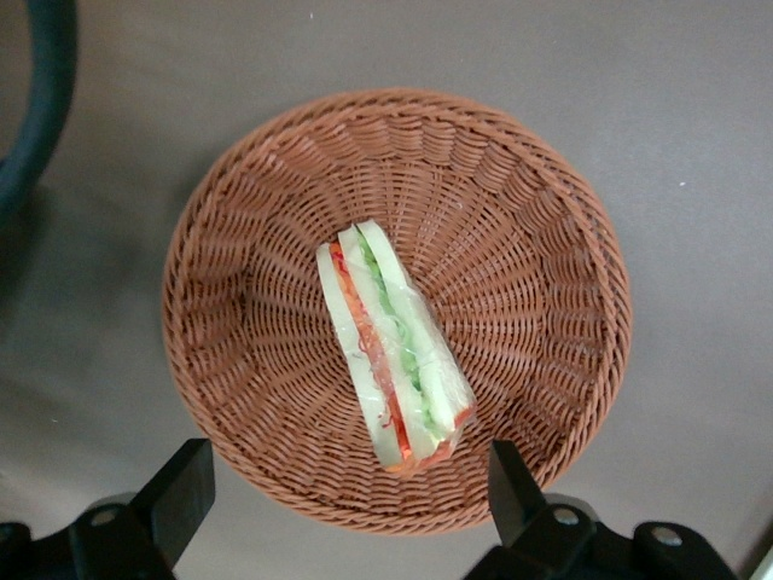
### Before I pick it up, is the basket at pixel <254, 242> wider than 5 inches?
yes

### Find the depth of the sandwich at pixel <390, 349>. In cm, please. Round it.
Its depth is about 25 centimeters.

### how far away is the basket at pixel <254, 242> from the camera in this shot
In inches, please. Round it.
Close to 13 inches.

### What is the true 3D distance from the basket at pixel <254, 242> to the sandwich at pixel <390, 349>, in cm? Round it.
Roughly 14 centimeters in a straight line.

